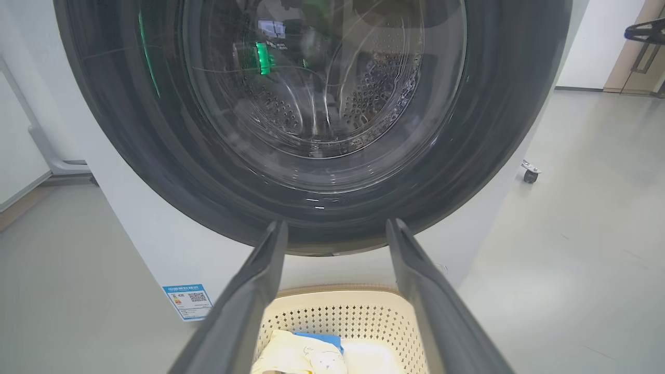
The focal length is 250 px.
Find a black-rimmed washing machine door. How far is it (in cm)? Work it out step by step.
Location: (156, 155)
Endpoints: (101, 128), (529, 128)
Span in the image = 529 - 101 = 428 px
Physical span ≈ 47.6 cm
Distance from the camera = focal length * physical span / span in the image = 250 * 47.6 / 428 = 27.8 cm
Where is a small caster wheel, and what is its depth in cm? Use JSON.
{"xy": [529, 174], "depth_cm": 104.5}
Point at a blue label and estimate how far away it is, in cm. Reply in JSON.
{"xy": [188, 299], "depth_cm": 46.2}
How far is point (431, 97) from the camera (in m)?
0.32
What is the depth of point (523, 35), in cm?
24.4
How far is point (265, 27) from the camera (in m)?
0.28
